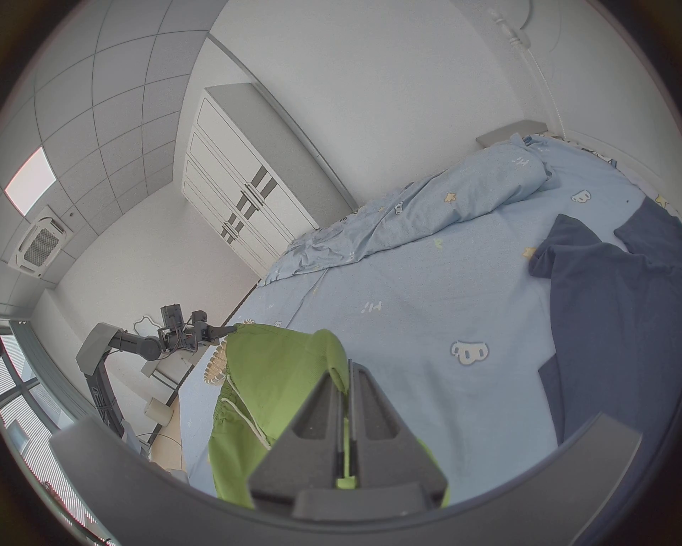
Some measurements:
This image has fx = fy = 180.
What's the spatial distance between the surface at (203, 135) and the surface at (176, 341)? 174.1 cm.
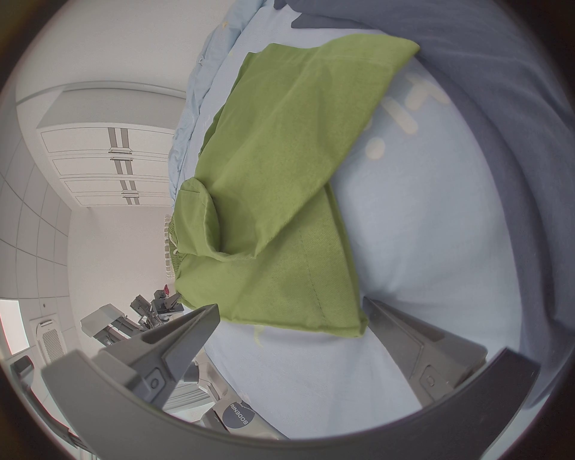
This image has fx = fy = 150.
What's the spatial distance between the surface at (308, 251) and the surface at (287, 108)? 9.0 cm.
